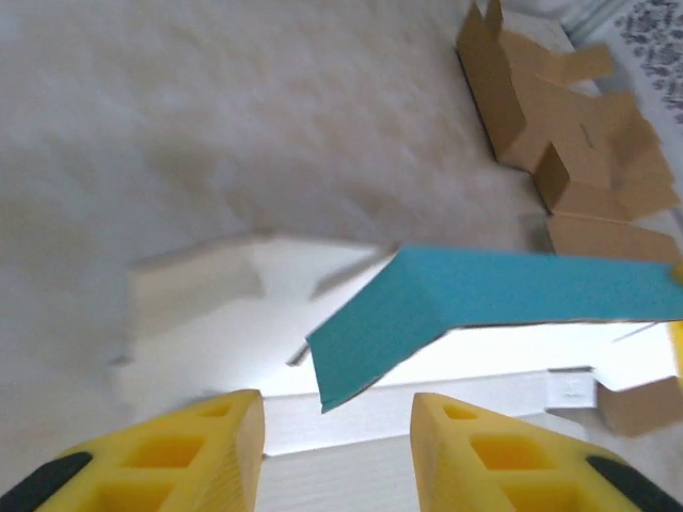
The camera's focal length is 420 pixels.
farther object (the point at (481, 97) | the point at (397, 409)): The point at (481, 97).
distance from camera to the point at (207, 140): 25.4 centimeters.
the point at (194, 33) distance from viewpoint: 28.2 centimeters.
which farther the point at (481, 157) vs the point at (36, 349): The point at (481, 157).
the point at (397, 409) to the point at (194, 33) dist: 27.5 centimeters.
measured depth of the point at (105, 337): 18.8 centimeters.
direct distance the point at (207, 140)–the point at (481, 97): 27.9 centimeters.
